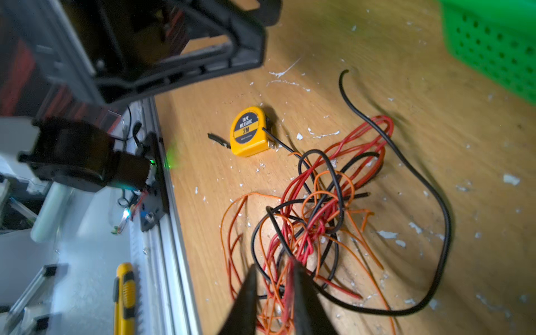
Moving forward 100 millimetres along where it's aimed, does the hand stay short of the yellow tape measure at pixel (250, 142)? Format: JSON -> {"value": true}
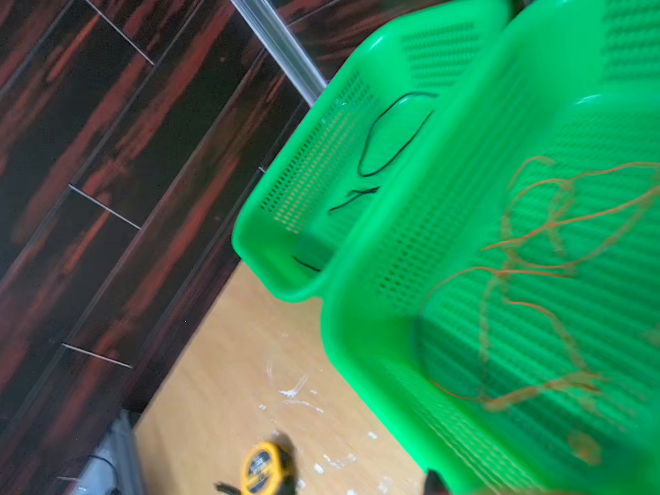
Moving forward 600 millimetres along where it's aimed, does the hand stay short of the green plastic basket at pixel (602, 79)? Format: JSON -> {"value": false}
